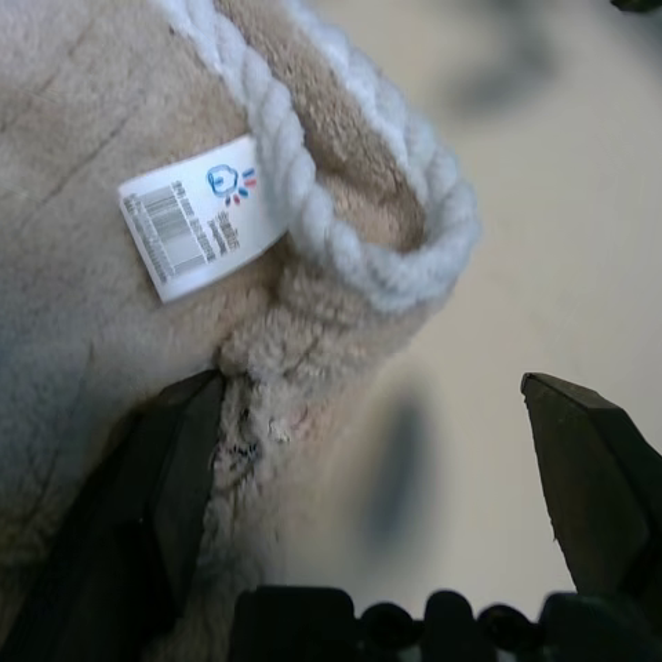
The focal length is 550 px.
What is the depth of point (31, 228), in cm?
10.2
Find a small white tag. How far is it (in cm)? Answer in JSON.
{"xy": [199, 217], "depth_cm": 11.1}
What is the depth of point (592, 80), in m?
0.254
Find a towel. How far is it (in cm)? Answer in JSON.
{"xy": [29, 331], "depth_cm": 9.9}
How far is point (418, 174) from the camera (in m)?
0.112
